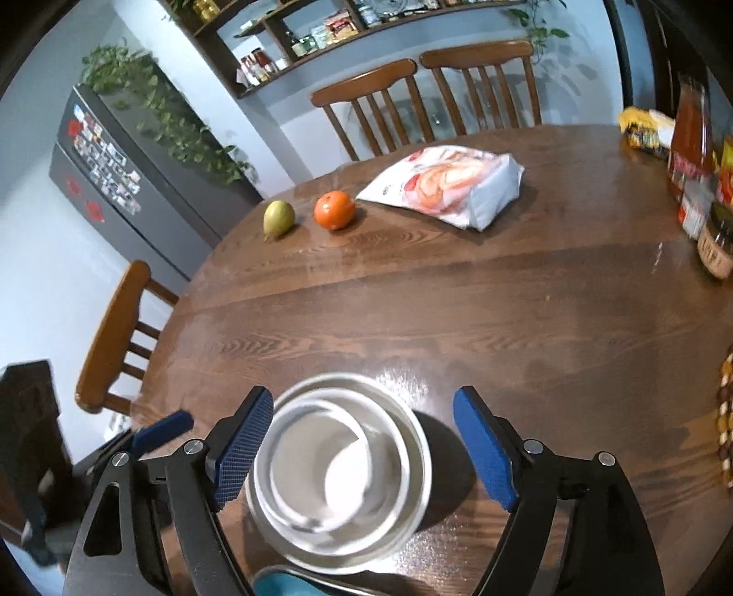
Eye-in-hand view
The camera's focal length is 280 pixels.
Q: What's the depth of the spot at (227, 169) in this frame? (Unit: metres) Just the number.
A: 1.153
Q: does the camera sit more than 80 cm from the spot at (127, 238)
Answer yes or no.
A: yes
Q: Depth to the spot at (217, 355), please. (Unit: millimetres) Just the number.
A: 368
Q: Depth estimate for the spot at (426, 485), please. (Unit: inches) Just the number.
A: 5.1
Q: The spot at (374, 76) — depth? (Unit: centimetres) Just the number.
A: 77.2
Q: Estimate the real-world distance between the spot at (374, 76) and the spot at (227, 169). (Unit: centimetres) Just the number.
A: 82.8
